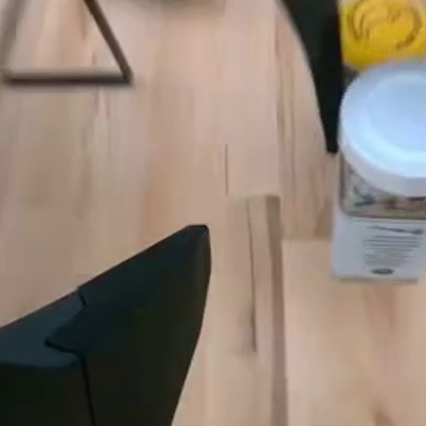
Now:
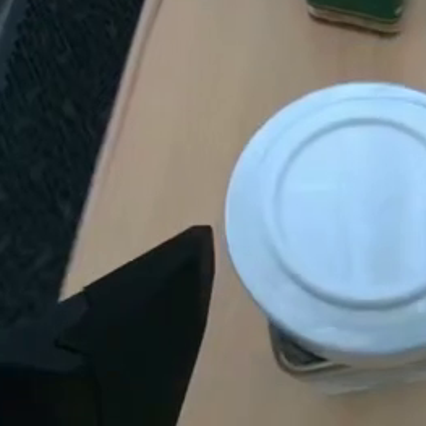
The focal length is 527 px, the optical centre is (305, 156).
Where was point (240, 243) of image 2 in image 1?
moved
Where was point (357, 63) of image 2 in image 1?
out of view
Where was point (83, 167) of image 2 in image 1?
out of view
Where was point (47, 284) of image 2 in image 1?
out of view
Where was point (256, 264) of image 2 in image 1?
moved
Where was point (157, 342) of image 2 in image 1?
on the gripper
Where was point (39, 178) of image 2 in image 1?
out of view
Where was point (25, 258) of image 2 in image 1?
out of view
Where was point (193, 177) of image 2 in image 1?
out of view
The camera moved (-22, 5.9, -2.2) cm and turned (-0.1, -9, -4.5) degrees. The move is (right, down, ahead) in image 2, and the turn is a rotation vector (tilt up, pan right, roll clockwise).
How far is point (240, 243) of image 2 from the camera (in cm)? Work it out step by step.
Same point in image 1: it moved, so can't triangulate
Estimated depth ≈ 8.6 cm
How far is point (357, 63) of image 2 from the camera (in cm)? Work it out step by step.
Same point in image 1: out of view, so can't triangulate
Estimated depth ≈ 22.2 cm
